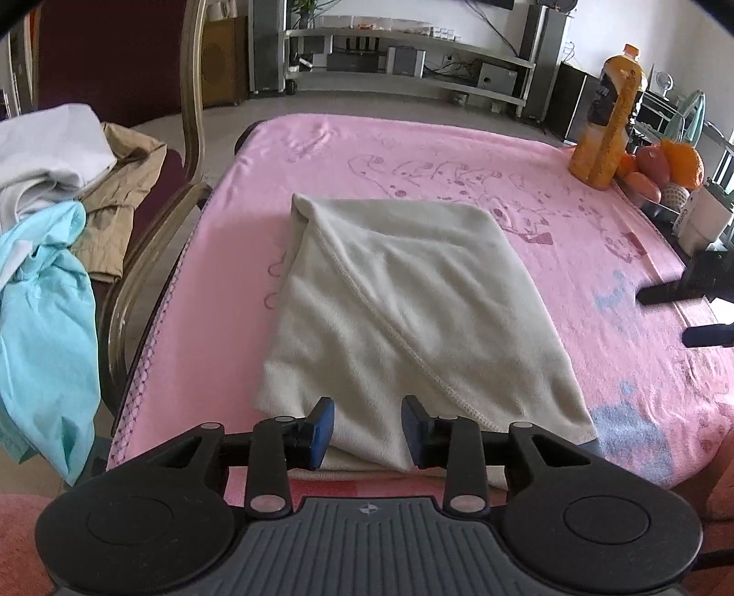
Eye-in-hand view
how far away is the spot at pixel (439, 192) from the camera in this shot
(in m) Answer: Estimated at 0.384 m.
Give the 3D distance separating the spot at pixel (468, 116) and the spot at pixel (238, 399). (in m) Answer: About 2.243 m.
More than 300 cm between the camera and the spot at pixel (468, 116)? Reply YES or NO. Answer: NO.
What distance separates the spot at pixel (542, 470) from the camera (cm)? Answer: 6.7 cm, roughly.
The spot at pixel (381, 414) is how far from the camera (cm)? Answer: I'd estimate 18.2 cm.
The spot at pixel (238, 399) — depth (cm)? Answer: 20.2 cm, roughly.
